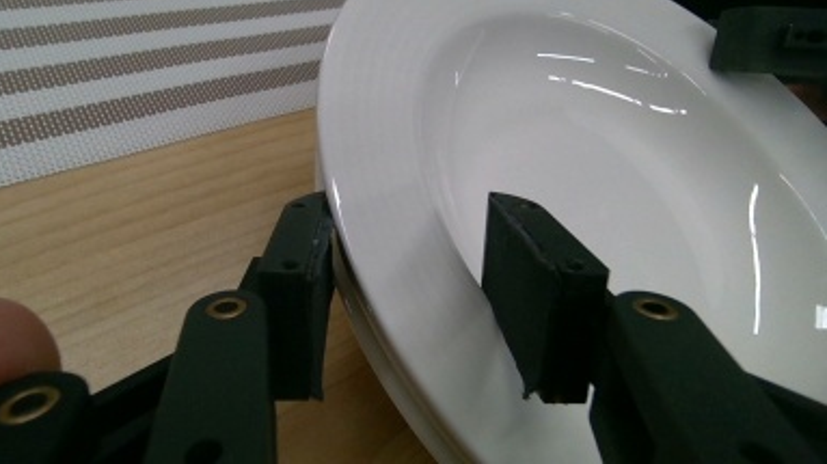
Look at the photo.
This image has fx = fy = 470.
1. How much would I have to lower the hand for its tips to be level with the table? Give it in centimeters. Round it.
4 centimetres.
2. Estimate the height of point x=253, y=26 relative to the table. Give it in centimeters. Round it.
0 centimetres.
